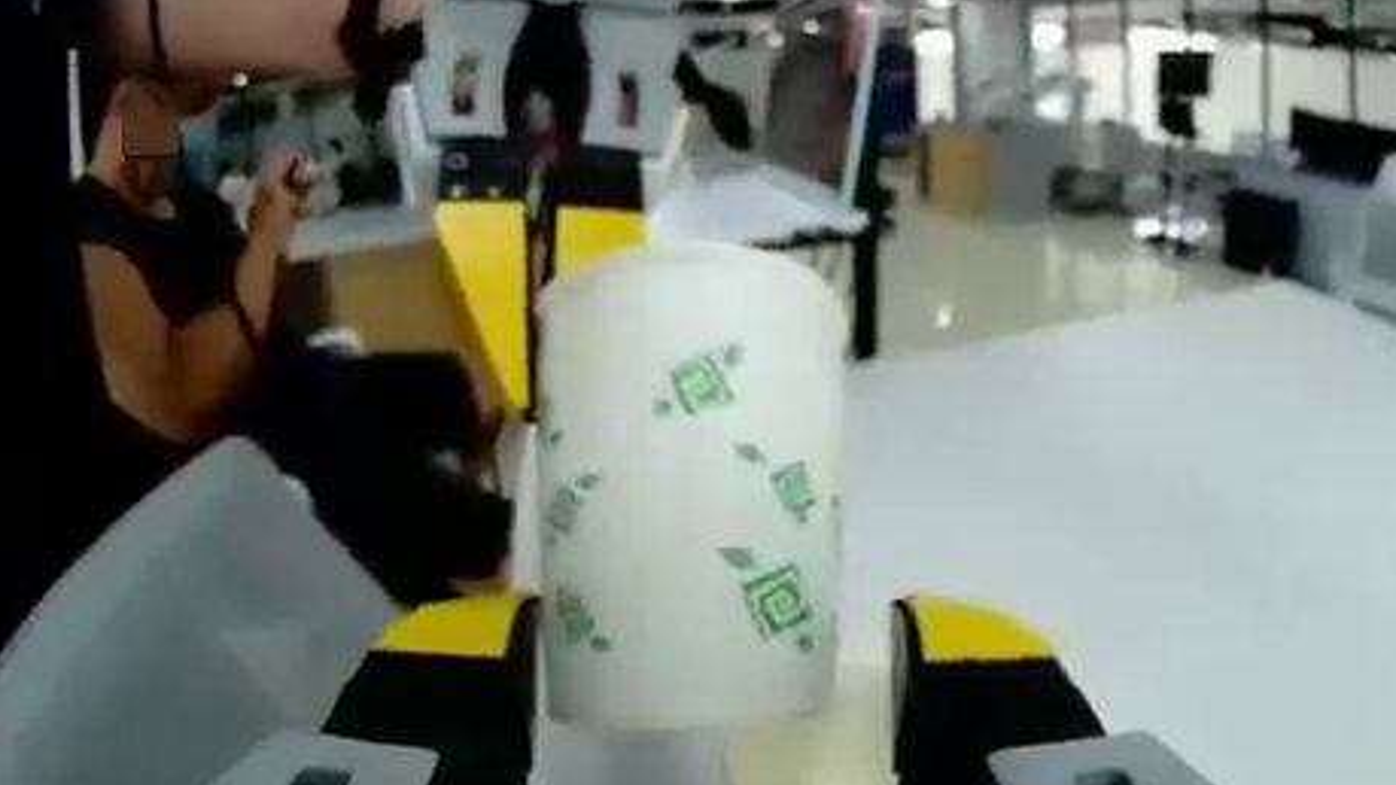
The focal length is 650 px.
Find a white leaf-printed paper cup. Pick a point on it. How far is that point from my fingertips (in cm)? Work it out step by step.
Where the fingertips would meet: at (762, 581), depth ~ 12.8 cm
White leaf-printed paper cup: at (691, 360), depth ~ 10.9 cm
Forward = object depth - fingertip depth = 10.9 - 12.8 = -1.9 cm
Right of the fingertips ~ -1.4 cm
Down from the fingertips ~ -4.8 cm
Distance = sqrt(forward**2 + right**2 + down**2) = sqrt((-1.9)**2 + (-1.4)**2 + (-4.8)**2) = 5.3 cm
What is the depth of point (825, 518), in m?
0.108
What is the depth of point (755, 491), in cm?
10.1
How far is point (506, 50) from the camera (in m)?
0.171
